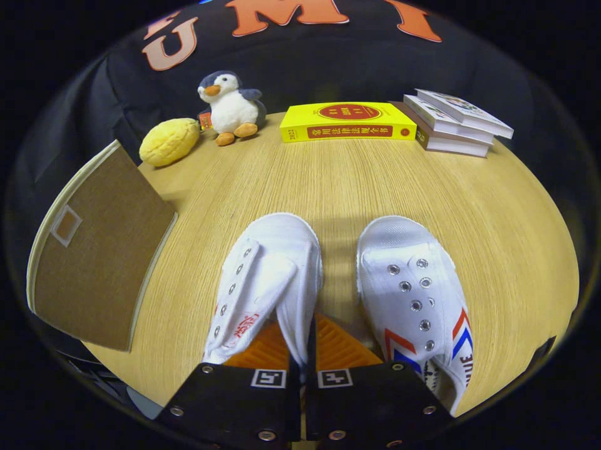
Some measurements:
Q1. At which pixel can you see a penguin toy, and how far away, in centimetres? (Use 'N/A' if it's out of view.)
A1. (230, 107), 36.8 cm

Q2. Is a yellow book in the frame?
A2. yes

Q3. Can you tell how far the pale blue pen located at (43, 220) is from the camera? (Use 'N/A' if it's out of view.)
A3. N/A

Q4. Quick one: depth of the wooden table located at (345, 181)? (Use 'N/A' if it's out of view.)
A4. About 27.0 cm from the camera.

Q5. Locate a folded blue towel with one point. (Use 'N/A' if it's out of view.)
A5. N/A

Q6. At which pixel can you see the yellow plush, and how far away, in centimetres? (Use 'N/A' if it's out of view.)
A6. (169, 142), 38.0 cm

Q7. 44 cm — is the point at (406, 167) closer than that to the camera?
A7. yes

